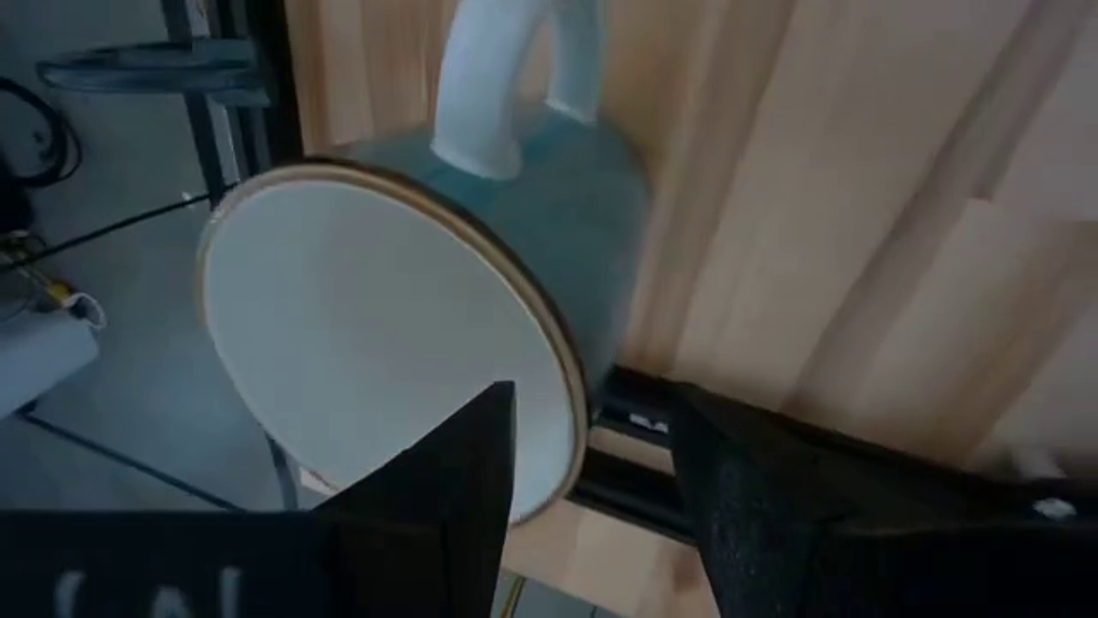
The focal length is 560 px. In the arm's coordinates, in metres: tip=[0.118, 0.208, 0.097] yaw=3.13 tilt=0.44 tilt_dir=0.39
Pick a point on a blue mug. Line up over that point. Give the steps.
Blue mug: at (417, 265)
Where the gripper would land: (604, 410)
Offset right in the picture ≈ -0.026 m
Offset up in the picture ≈ 0.034 m
Picture right, in the arm's axes = (cos(yaw), sin(yaw)) = (cos(3.13), sin(3.13)) = (-1.000, 0.012)
Picture up, in the arm's axes = (-sin(yaw), cos(yaw)) = (-0.012, -1.000)
Move = offset right × picture right + offset up × picture up = -0.026 × (-1.000, 0.012) + 0.034 × (-0.012, -1.000) = (0.026, -0.034) m
Target = tip + move = (0.118, 0.208) + (0.026, -0.034) = (0.144, 0.174) m
Distance to move = √(0.026² + (-0.034)²) = 0.043 m
Lined up before the move (within 0.02 m)? 0.043 ≥ 0.02, so no
